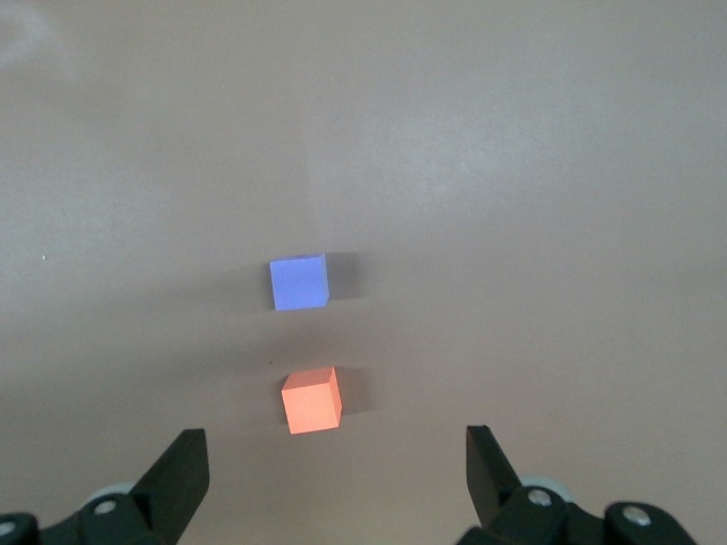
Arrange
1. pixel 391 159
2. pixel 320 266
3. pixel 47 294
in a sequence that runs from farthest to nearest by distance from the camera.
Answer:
pixel 47 294 → pixel 391 159 → pixel 320 266

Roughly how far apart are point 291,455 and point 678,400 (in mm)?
543

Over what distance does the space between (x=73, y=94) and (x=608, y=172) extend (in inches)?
27.00

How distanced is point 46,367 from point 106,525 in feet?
2.13

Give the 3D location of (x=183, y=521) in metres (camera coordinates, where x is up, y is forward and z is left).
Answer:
(-0.073, 0.128, 0.054)

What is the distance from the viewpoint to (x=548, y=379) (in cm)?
59.8

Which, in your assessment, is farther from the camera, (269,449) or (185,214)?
(269,449)

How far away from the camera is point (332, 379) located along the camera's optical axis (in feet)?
1.89

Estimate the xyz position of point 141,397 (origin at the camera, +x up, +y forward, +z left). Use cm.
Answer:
(-17.4, 61.5, 31.7)

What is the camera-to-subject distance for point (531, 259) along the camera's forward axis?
1.879ft

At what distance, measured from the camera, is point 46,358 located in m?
0.61

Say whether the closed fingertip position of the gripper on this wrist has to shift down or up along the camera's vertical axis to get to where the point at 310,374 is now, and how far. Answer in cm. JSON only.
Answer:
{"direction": "down", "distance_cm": 7.4}

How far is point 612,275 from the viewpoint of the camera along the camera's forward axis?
1.881ft

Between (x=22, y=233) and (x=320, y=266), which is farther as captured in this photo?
(x=22, y=233)

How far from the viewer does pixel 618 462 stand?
61.5cm

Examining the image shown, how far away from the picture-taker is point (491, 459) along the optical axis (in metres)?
0.12

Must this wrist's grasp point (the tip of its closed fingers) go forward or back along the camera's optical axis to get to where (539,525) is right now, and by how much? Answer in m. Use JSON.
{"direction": "back", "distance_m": 0.069}

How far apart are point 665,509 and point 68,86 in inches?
39.04

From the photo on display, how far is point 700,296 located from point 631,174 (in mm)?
190

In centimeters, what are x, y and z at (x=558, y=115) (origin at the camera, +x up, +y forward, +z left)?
(19.8, 54.4, -23.9)

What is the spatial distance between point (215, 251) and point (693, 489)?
0.74 metres

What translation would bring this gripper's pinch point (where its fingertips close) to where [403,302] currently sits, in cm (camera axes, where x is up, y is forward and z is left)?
(2.2, 42.2, -6.1)

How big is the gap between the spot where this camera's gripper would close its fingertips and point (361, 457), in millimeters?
500

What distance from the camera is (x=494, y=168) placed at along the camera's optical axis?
55.6cm

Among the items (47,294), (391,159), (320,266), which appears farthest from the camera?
(47,294)

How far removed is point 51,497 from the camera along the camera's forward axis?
64.2 centimetres
